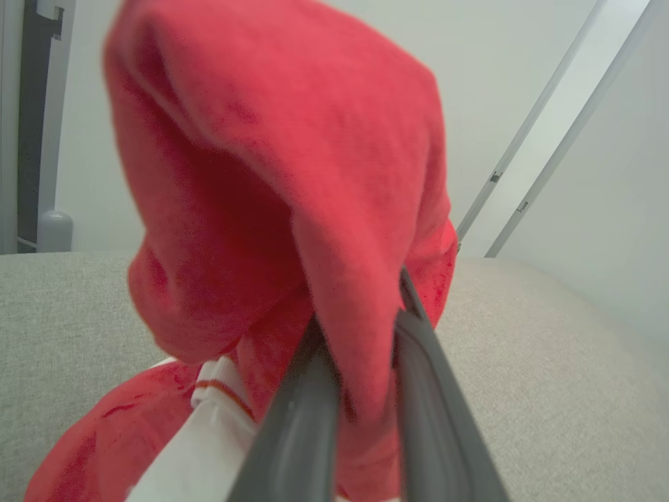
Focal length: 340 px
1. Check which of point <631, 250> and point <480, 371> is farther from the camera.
The more distant is point <631, 250>.
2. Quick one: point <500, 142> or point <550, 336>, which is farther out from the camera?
Point <500, 142> is the farther one.
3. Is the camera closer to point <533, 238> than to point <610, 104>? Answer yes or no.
No.
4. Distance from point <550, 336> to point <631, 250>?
It's about 52.8 cm.
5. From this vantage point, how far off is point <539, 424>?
I'd estimate 29.1 cm.
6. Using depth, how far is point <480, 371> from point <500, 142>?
~82.9 cm
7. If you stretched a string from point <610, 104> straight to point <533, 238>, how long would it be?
Roughly 40.7 cm.
